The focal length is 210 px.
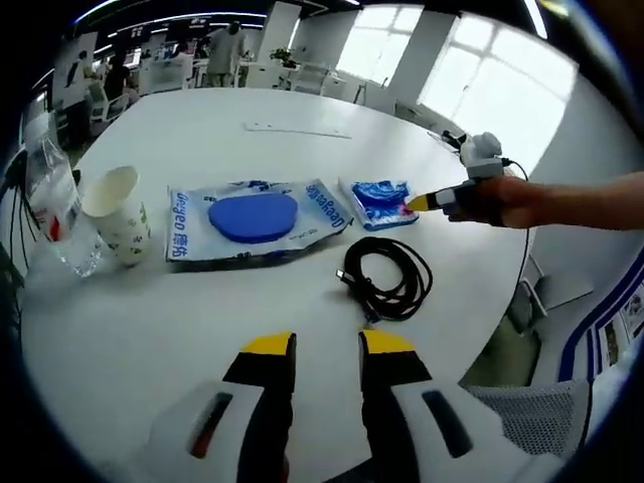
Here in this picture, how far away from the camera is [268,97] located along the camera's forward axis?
67.8cm

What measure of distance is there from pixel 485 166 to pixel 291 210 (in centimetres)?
27.8

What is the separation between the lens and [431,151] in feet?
2.736

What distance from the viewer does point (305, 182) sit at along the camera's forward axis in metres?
0.299

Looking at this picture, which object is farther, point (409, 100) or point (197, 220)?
point (409, 100)

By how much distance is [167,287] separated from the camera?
0.507 feet

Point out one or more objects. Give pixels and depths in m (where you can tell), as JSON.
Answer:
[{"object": "paper cup", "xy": [116, 213]}, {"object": "white table", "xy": [200, 131], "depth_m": 0.360}, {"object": "thin white strip", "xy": [297, 129], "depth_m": 0.483}, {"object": "clear plastic bottle", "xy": [50, 205]}, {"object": "coiled black cable", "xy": [387, 277]}, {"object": "small blue packet", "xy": [380, 203], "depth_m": 0.327}]

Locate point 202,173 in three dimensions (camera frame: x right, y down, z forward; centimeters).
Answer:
(-19.2, -10.1, 27.1)

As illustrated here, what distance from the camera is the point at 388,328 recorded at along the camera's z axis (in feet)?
0.661

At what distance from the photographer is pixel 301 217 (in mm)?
259

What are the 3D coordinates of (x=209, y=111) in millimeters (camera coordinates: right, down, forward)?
(-338, -366, 452)

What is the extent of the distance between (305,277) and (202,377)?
141mm

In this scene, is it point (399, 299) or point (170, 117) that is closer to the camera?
point (399, 299)

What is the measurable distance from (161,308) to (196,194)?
143 mm

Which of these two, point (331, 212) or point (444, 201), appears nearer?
point (331, 212)

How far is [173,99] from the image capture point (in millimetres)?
497

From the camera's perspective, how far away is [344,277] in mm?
201

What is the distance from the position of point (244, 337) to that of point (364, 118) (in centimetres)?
94.4
